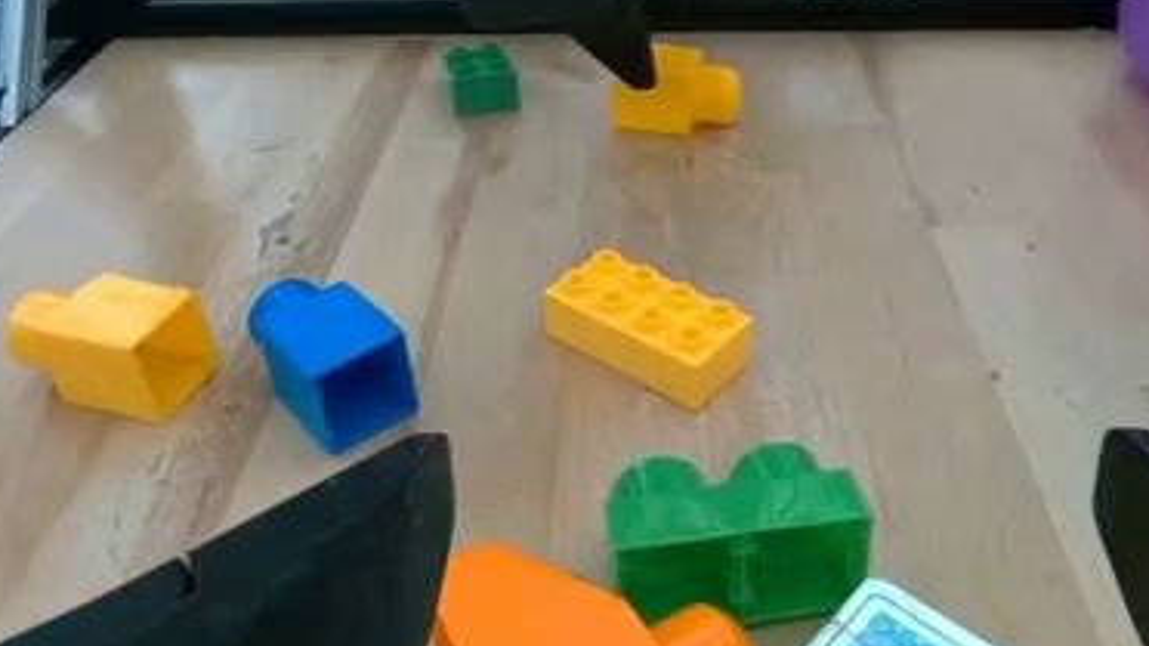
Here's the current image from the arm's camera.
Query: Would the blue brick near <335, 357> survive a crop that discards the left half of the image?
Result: no
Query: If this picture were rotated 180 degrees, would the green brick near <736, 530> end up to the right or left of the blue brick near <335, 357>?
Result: left
